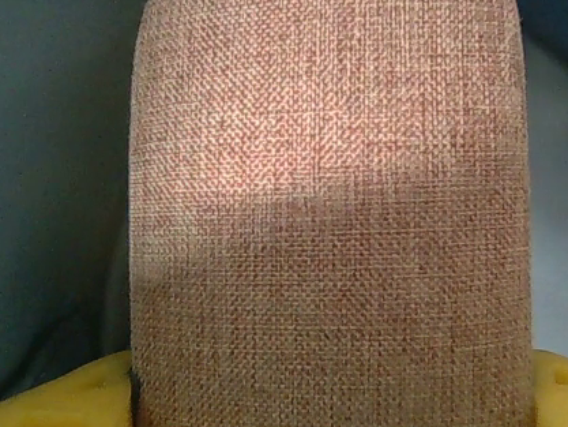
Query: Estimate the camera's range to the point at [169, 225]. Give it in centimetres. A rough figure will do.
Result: 8 cm
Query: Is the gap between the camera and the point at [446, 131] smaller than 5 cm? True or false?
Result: false
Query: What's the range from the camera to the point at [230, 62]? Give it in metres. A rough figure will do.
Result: 0.07 m
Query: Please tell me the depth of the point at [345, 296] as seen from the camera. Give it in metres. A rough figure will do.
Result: 0.07 m
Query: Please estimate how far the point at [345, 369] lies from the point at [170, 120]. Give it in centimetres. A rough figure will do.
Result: 4 cm
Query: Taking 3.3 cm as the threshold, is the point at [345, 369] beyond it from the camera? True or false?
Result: true
